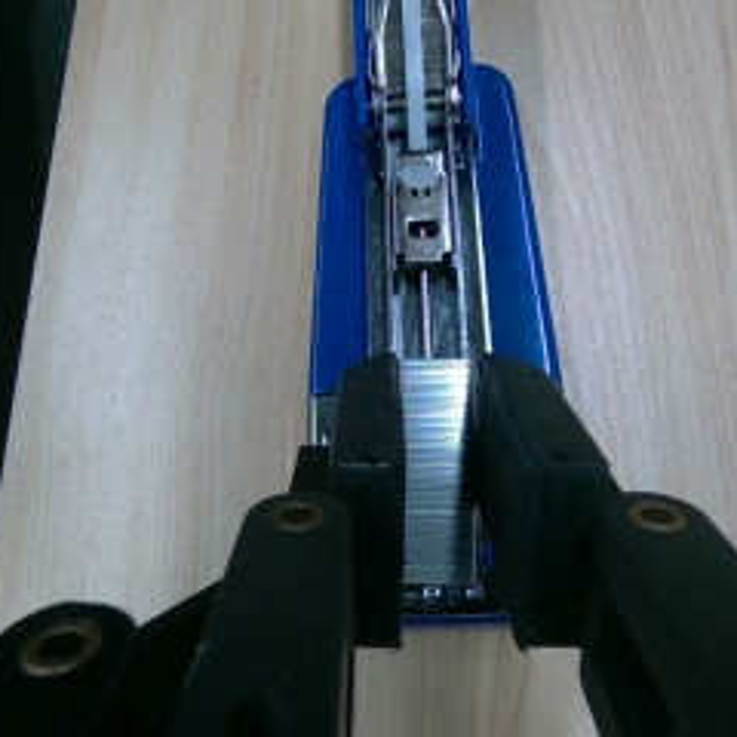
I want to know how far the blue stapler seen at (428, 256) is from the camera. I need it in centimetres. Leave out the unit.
13.4
